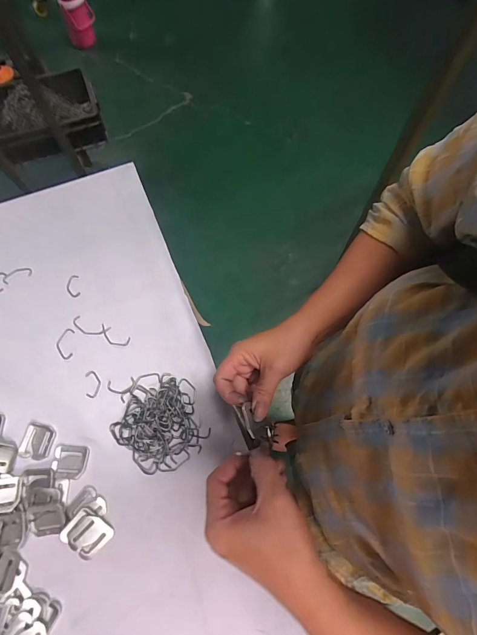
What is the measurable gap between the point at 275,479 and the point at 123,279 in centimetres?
34.8

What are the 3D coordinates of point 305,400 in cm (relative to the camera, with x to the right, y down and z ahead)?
(7.9, 9.8, 40.5)

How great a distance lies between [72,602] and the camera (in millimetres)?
354

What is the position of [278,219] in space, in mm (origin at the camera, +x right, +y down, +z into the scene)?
(167, -412, 1446)

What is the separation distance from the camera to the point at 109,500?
1.267 ft

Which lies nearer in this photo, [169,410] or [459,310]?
[459,310]

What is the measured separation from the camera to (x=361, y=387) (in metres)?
0.274

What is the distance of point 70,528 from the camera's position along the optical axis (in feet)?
1.207

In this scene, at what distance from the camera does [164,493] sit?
0.393 m

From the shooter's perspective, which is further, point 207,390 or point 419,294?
point 207,390

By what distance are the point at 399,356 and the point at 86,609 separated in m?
0.399

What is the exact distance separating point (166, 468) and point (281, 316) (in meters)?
0.908

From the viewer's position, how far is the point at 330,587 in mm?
236

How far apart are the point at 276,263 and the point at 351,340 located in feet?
3.570

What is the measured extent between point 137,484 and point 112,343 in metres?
0.175

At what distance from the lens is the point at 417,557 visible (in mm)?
197

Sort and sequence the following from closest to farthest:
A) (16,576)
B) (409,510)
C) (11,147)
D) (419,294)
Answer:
(409,510)
(419,294)
(16,576)
(11,147)

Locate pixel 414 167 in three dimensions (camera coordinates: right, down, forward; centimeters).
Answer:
(16.7, -14.2, 32.5)

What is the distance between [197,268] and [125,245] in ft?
2.770

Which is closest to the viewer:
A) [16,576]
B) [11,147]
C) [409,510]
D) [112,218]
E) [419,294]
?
[409,510]

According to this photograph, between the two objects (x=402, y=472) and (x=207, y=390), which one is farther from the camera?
(x=207, y=390)

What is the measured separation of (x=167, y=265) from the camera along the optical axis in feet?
1.637

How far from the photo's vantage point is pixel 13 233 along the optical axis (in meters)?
0.508
